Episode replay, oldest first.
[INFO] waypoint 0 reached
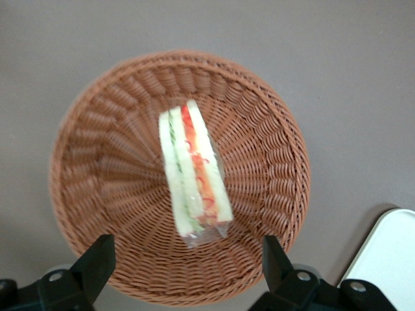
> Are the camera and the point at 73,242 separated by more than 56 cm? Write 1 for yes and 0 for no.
0
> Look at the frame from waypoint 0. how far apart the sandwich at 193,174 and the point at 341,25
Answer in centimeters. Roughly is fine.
28 cm.
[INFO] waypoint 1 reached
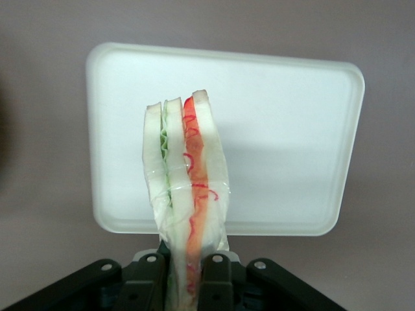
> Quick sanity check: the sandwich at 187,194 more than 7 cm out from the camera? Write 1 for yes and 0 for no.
1
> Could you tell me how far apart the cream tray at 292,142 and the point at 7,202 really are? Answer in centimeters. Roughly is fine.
43 cm.
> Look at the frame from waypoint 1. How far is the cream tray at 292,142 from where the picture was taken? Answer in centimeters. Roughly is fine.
38 cm.
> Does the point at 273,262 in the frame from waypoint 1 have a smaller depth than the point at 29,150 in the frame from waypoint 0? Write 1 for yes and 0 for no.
1
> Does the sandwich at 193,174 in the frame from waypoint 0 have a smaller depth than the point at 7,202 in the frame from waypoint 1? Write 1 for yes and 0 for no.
1
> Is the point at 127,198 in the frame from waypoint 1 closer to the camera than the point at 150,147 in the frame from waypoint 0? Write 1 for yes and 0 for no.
0
